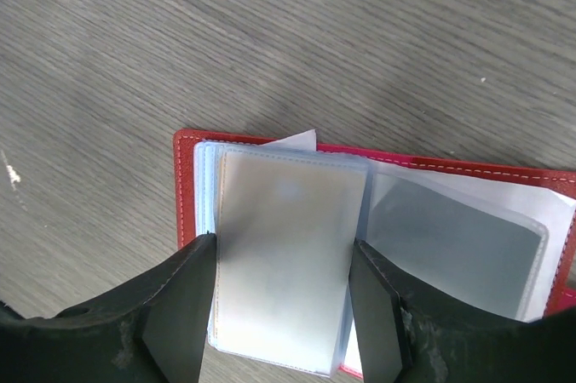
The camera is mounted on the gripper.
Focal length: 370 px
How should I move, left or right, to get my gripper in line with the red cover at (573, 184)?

right

